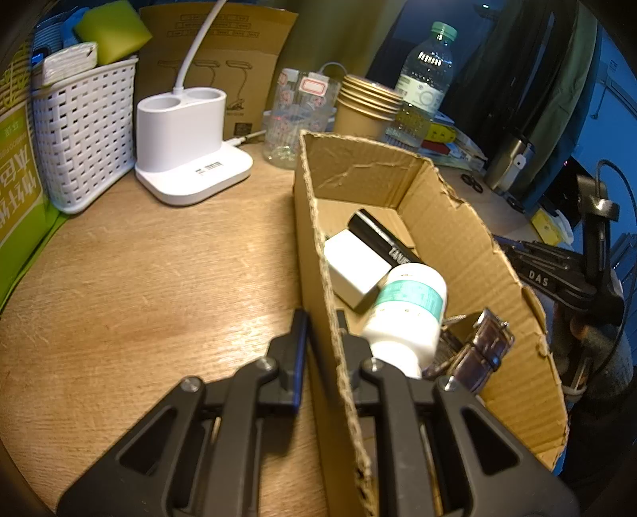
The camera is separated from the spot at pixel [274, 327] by 5.3 inches.
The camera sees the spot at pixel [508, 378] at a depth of 4.1 inches.
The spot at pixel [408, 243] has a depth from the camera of 8.3 inches.
